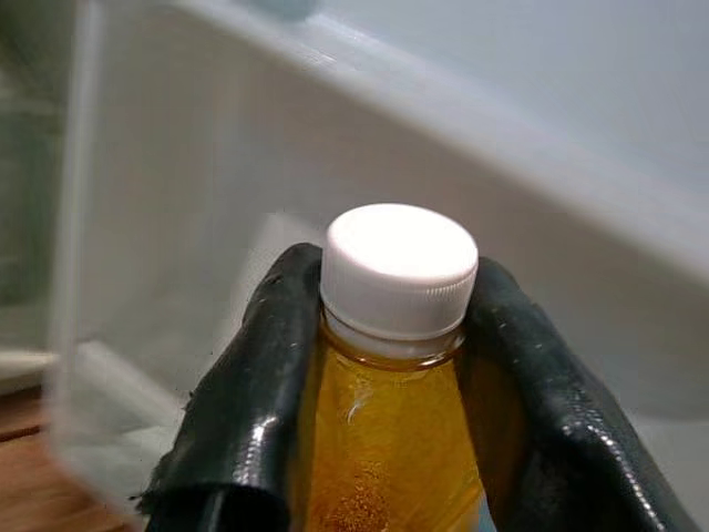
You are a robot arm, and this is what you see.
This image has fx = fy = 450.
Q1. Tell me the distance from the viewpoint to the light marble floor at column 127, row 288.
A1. I can't find the light marble floor in this picture.

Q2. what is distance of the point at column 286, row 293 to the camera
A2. 74 mm

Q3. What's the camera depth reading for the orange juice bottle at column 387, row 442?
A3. 87 mm

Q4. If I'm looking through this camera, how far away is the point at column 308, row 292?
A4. 77 mm

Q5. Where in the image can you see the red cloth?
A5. I'd need a view that shows the red cloth, and this one doesn't.

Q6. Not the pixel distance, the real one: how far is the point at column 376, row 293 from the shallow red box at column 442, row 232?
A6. I can't spot any shallow red box.

